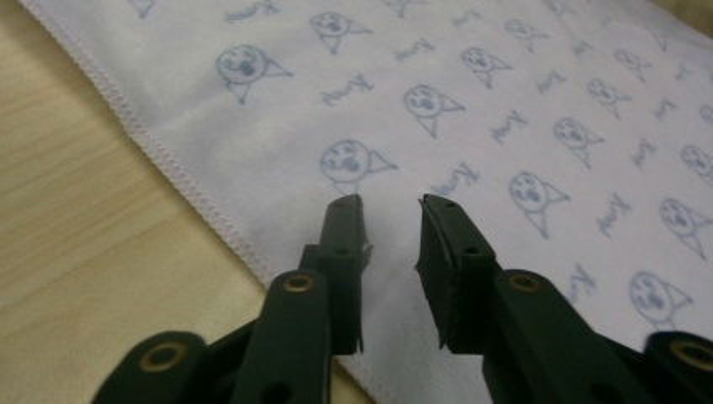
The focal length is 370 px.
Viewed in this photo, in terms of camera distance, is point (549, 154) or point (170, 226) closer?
point (170, 226)

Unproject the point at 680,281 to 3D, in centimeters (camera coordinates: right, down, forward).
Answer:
(14.0, 3.5, 15.6)

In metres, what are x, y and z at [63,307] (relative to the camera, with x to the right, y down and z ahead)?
(-0.076, 0.027, 0.094)

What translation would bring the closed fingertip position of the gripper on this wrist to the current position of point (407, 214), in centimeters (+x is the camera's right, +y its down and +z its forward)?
(0.6, -0.2, 0.5)

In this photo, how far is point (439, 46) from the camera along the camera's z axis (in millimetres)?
183

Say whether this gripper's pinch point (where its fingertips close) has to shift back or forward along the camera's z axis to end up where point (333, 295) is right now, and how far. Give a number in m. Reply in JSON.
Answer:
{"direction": "back", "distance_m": 0.040}

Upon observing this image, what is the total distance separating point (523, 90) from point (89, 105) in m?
0.189

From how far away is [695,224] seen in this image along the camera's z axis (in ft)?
0.583

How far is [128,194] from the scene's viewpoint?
11.3 centimetres

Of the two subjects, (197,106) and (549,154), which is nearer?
(197,106)

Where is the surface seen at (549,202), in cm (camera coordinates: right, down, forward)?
(8.1, 0.1, 15.0)

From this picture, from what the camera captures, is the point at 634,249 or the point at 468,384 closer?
the point at 468,384

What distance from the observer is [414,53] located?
0.573 feet

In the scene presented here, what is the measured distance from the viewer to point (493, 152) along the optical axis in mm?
158

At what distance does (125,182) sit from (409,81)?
119 mm

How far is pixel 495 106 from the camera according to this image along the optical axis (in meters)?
0.173

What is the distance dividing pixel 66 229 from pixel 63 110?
45mm

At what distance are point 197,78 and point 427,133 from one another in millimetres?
87

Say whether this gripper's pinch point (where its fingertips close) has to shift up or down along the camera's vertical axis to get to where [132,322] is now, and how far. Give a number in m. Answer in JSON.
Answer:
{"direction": "down", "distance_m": 0.026}

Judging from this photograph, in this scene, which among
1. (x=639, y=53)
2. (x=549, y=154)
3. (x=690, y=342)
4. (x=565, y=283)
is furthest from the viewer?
(x=639, y=53)

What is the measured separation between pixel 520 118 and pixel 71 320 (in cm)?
18.7

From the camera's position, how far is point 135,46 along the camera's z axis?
116 mm

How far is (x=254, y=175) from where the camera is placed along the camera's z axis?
0.342 ft

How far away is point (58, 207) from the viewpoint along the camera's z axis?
105 mm

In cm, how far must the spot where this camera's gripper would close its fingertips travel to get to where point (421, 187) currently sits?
2.3

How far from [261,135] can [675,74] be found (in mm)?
284

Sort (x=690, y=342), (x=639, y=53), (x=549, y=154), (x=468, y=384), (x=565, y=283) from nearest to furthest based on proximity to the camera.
(x=690, y=342) < (x=468, y=384) < (x=565, y=283) < (x=549, y=154) < (x=639, y=53)
